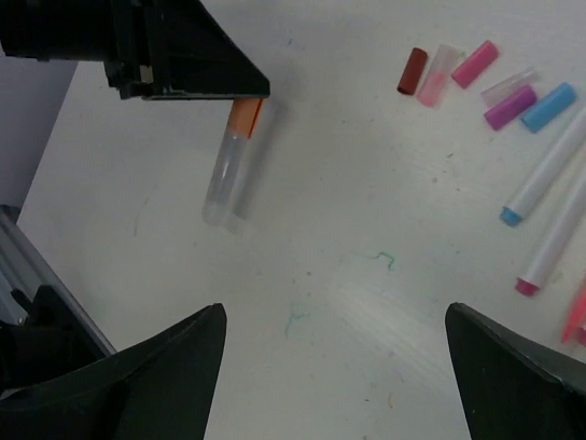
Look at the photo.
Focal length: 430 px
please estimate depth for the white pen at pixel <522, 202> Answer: 244 mm.
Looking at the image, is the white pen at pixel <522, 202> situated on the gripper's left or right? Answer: Right.
